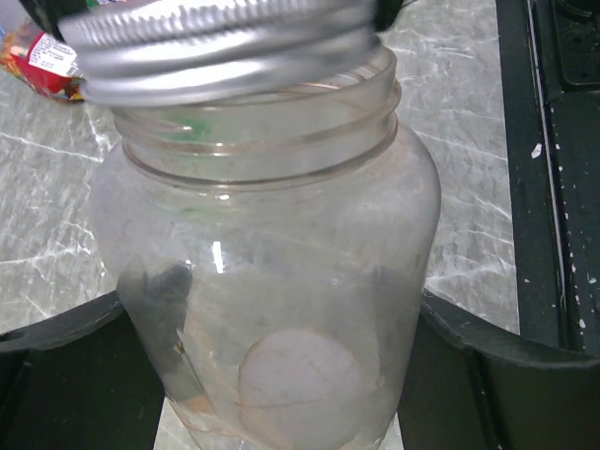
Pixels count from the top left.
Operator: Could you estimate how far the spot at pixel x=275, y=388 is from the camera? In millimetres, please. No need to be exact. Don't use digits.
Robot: sixty-four millimetres
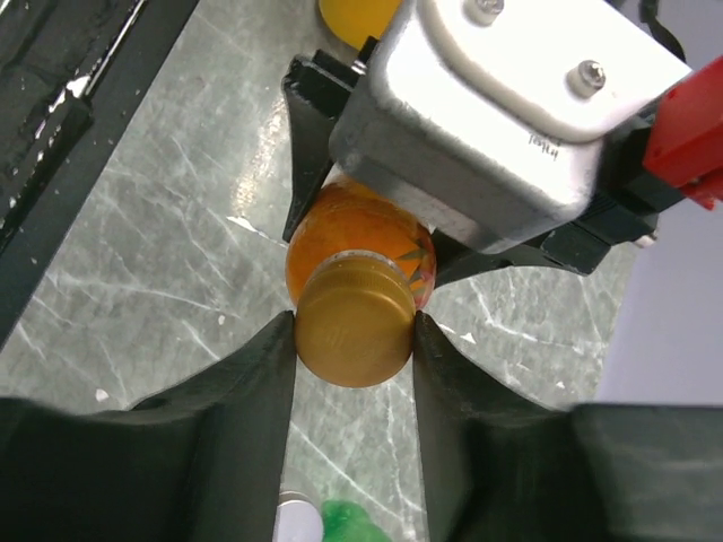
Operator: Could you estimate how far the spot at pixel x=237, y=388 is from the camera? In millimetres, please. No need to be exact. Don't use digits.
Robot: eighty-four millimetres
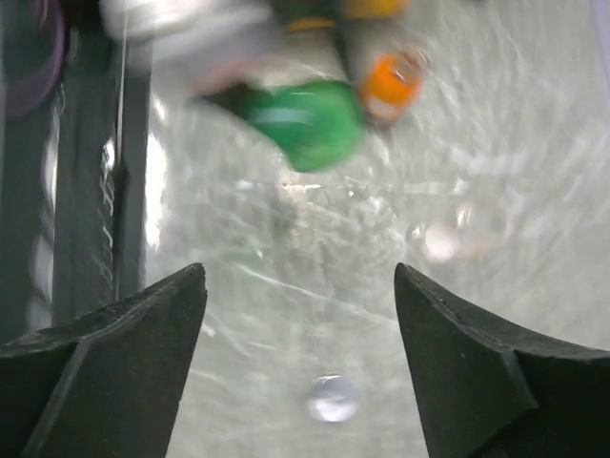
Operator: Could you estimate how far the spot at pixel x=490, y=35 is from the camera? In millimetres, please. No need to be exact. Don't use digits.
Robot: five hundred ninety-seven millimetres
